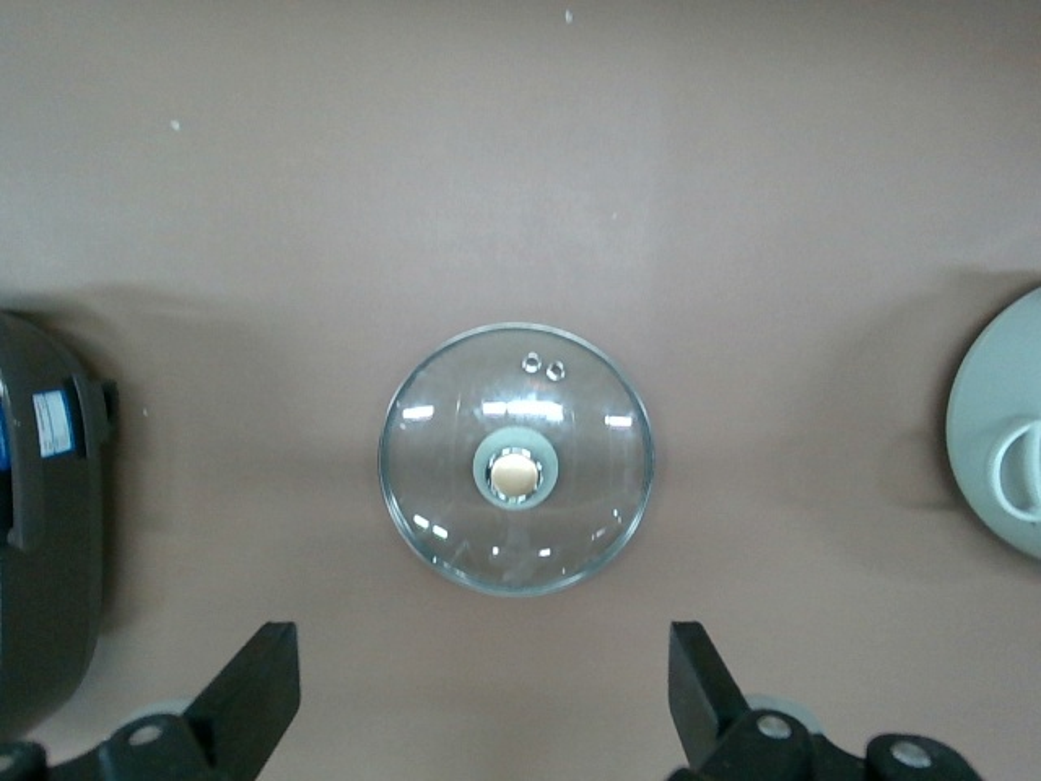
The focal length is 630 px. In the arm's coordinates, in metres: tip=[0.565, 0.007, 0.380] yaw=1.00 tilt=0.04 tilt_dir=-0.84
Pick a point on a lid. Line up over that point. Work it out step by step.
Lid: pixel (518, 448)
Spot straight below the gripper: (519, 410)
Error right in the image ~ -0.001 m
Error up in the image ~ -0.026 m
Image right, in the arm's axes = (cos(yaw), sin(yaw)) = (cos(1.00), sin(1.00)) = (0.540, 0.841)
Image up, in the arm's axes = (-sin(yaw), cos(yaw)) = (-0.841, 0.540)
Move = error right * image right + error up * image up = -0.001 * (0.540, 0.841) + (-0.026) * (-0.841, 0.540) = (0.021, -0.015) m
Goal = tip + move = (0.565, 0.007) + (0.021, -0.015) = (0.586, -0.008) m
Length of the move = sqrt(0.021**2 + (-0.015)**2) = 0.026 m
Lined up before the move (within 0.02 m)? 0.026 >= 0.02, so no
